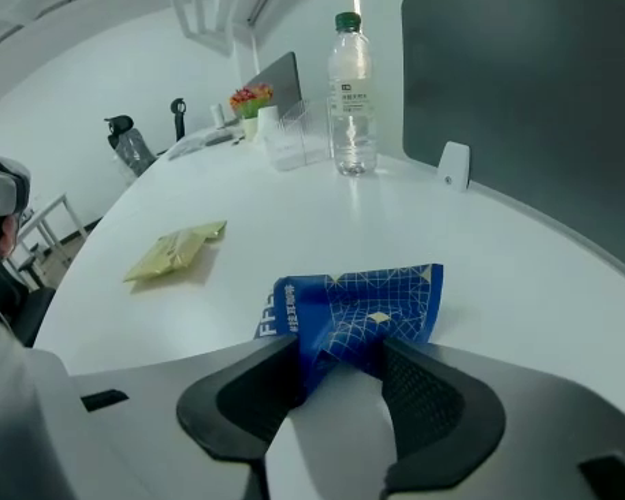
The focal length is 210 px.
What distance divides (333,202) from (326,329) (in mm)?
160

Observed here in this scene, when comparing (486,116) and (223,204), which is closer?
(486,116)

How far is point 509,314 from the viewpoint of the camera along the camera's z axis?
9.6cm

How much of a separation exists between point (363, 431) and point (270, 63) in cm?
215.9

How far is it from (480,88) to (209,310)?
1.066ft

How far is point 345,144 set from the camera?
10.33 inches

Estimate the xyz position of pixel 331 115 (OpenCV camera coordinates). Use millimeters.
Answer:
(22, -185, 251)

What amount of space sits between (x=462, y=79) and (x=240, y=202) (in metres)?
0.31

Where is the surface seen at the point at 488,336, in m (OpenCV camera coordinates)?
(0.102, 0.053, 0.092)

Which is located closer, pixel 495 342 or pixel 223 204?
pixel 495 342

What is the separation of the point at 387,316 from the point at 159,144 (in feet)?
11.11

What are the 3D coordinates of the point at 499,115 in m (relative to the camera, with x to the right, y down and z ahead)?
(0.183, -0.135, 0.133)

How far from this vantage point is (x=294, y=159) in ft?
1.12

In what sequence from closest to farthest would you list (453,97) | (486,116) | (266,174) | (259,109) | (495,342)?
(495,342) < (486,116) < (453,97) < (266,174) < (259,109)

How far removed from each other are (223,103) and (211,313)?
3.22 metres

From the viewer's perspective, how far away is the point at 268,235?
0.680 ft

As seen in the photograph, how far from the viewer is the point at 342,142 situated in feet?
0.86

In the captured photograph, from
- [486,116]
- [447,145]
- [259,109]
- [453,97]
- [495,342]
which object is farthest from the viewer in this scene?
[259,109]

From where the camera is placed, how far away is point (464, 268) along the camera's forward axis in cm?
13.2

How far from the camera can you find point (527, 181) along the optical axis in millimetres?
136

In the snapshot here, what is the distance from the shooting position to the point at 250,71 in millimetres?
1729

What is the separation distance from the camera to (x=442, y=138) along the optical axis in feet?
0.68

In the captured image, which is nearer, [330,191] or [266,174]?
[330,191]
